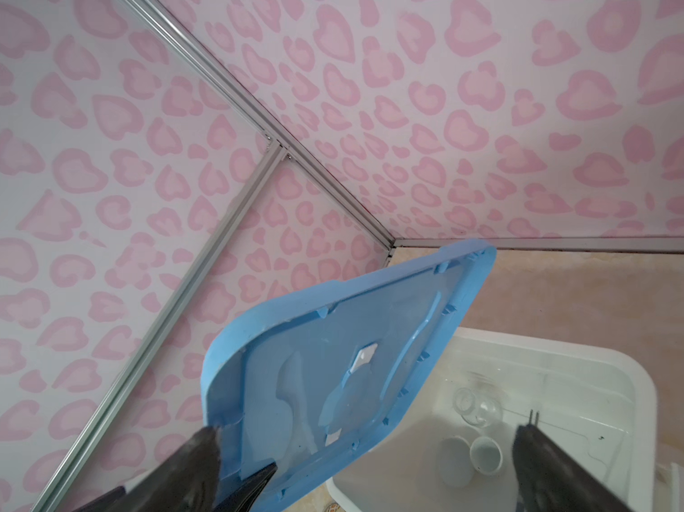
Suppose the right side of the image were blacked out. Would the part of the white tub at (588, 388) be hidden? yes
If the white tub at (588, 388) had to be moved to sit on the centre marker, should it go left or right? left
